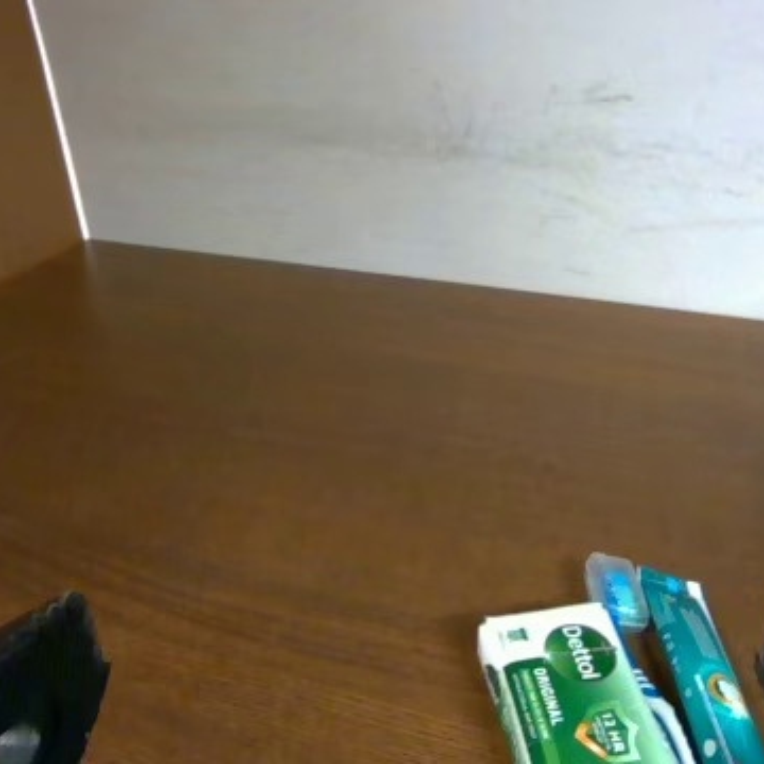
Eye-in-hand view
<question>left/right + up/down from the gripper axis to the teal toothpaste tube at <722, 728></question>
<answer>Right: 104 mm / down: 150 mm.</answer>
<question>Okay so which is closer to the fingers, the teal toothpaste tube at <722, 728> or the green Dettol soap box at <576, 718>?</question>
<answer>The green Dettol soap box.</answer>
